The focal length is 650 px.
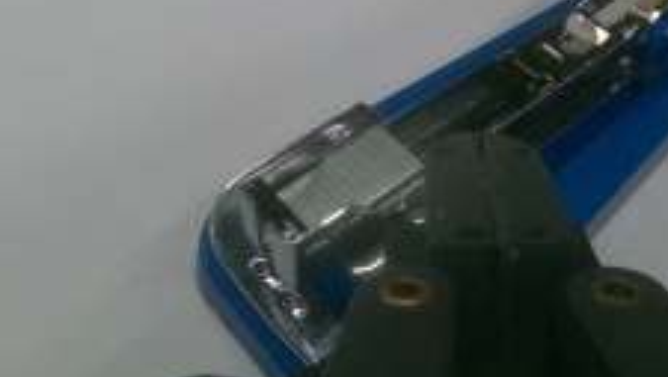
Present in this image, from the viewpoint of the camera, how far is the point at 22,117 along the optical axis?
167mm

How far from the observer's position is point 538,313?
0.072 meters

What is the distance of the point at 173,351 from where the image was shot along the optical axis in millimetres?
130

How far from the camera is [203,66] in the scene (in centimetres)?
17.6

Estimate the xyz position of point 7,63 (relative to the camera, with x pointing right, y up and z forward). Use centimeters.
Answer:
(-8.4, 3.3, 17.7)

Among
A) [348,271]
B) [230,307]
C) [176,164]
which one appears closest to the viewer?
[348,271]

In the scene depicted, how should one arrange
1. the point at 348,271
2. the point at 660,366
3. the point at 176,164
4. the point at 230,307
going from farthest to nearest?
the point at 176,164 > the point at 230,307 > the point at 348,271 > the point at 660,366

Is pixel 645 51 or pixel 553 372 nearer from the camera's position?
pixel 553 372

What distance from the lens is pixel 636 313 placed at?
0.062 metres

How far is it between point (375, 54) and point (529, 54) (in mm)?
55

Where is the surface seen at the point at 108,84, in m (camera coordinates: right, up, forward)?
(-0.057, 0.027, 0.172)

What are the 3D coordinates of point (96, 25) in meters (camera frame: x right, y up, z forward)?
(-0.065, 0.046, 0.186)

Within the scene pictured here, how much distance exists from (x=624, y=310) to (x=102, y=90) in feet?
0.473

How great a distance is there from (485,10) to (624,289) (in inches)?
5.43

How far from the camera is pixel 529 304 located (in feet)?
0.235

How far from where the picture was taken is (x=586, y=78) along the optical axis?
5.25 inches

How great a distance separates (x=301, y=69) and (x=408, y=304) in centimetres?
11.8

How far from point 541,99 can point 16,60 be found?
0.447ft

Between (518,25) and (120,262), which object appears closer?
(120,262)

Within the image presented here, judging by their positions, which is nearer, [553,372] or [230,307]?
[553,372]

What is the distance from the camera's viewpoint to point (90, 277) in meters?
0.141

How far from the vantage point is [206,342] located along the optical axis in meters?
0.131

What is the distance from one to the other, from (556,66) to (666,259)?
0.050 meters
